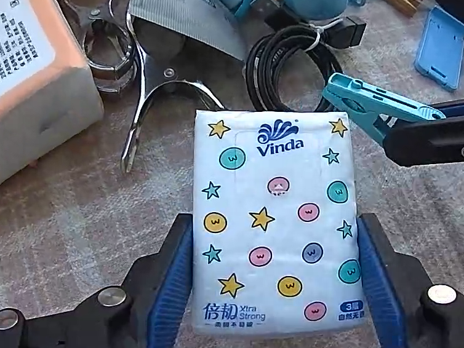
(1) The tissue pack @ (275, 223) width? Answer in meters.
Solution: 0.050 m.
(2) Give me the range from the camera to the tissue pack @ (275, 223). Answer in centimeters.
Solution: 10.9 cm.
